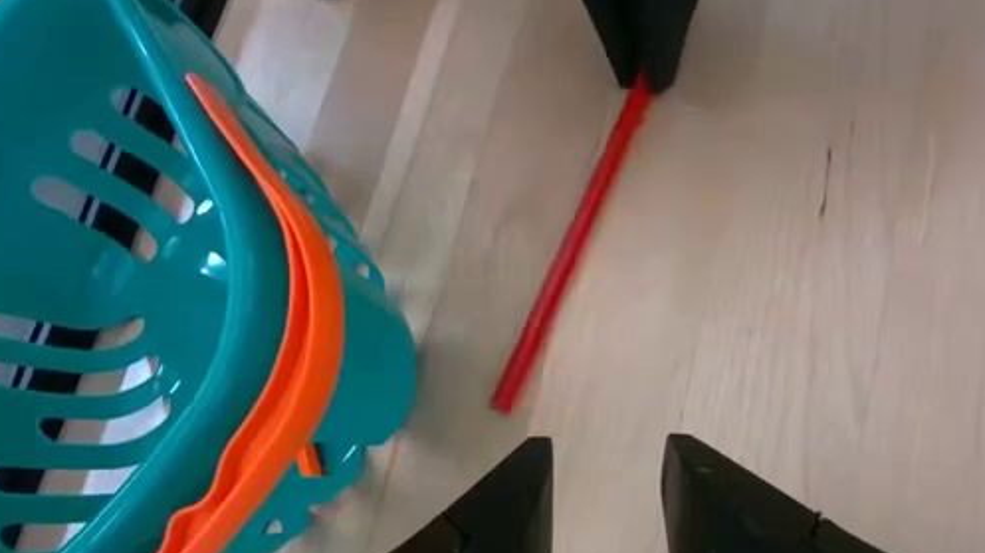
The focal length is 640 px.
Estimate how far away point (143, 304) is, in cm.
27.6
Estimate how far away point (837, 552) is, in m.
0.067
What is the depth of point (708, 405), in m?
0.182
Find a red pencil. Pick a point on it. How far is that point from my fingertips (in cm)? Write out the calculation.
Where the fingertips would meet: pixel (608, 470), depth ≈ 11.0 cm
Red pencil: pixel (573, 240), depth ≈ 21.4 cm
Forward = object depth − fingertip depth = 21.4 − 11.0 = 10.4 cm
Right of the fingertips ≈ -0.2 cm
Down from the fingertips ≈ -5.8 cm
Total distance = √(forward² + right² + down²) = √(10.4² + (-0.2)² + (-5.8)²) = 11.9 cm
